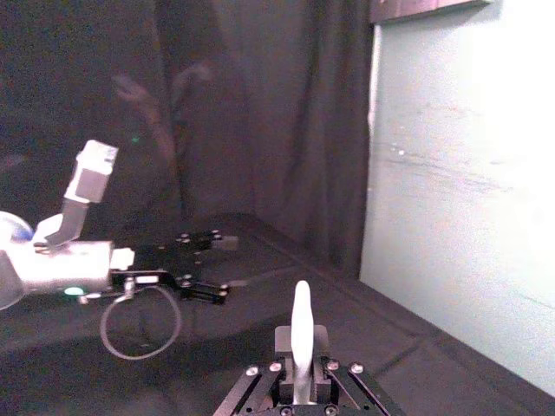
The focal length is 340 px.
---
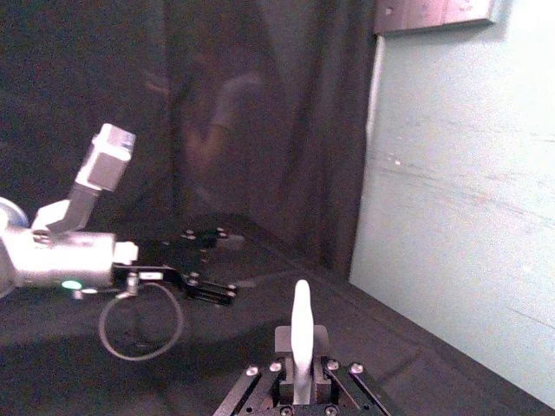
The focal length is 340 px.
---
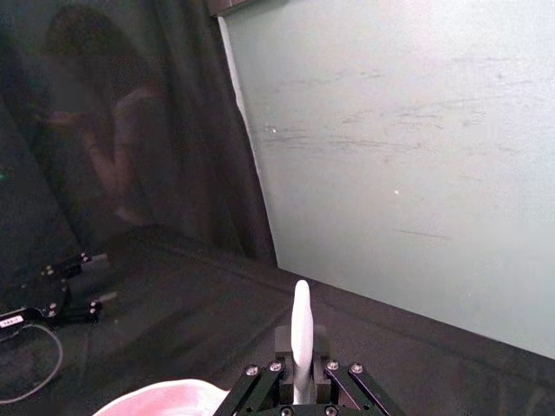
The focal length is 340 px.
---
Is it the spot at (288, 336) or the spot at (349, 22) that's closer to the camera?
spot at (288, 336)
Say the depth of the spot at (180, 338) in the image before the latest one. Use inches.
17.3
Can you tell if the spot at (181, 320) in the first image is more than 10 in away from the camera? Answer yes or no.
Yes.
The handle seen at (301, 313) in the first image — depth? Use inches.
5.8
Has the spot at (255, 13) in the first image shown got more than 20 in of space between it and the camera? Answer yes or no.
Yes.
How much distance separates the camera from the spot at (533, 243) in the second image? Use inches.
25.0
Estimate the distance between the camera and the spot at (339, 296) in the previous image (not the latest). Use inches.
22.3
